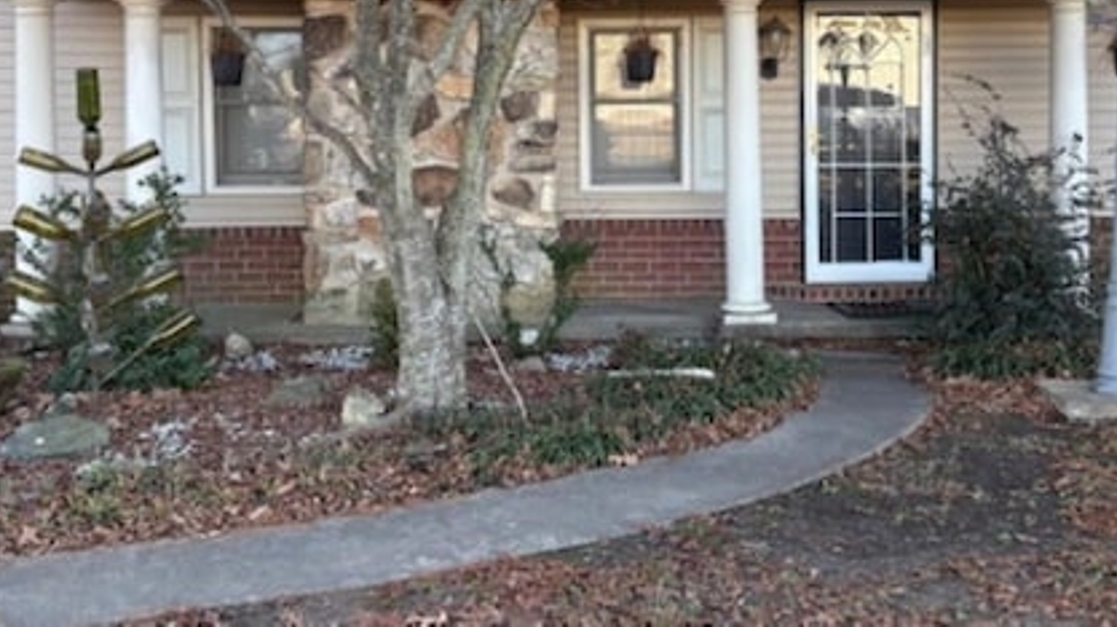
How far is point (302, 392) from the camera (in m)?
7.293
